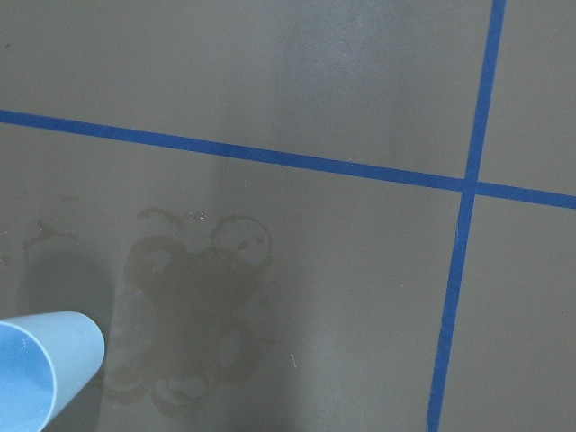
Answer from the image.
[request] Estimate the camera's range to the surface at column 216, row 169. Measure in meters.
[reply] 0.32 m.
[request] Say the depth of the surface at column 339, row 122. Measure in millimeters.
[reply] 322 mm.
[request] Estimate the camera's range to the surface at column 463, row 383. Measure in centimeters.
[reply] 32 cm.
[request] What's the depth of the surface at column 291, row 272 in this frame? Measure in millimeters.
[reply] 321 mm.
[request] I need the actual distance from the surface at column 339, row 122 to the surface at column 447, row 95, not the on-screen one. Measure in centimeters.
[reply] 9 cm.
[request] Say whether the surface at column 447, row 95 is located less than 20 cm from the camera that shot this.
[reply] No.
